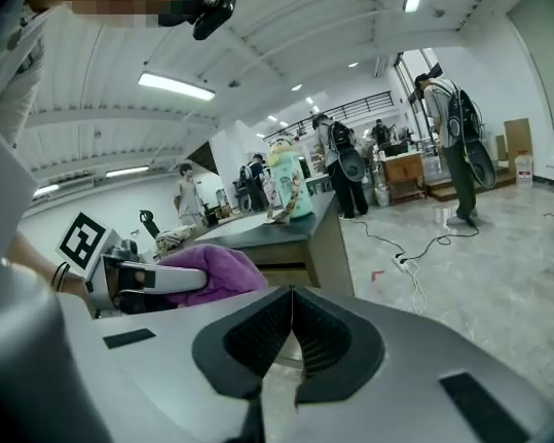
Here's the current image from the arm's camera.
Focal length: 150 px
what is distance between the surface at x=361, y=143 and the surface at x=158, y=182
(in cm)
593 centimeters

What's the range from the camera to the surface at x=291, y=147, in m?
0.36 meters

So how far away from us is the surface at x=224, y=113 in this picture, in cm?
311 centimeters

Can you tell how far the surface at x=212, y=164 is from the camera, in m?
4.71 meters

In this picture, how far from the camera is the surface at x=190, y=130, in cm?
323 centimeters

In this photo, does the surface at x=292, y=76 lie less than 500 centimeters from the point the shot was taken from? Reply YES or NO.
YES

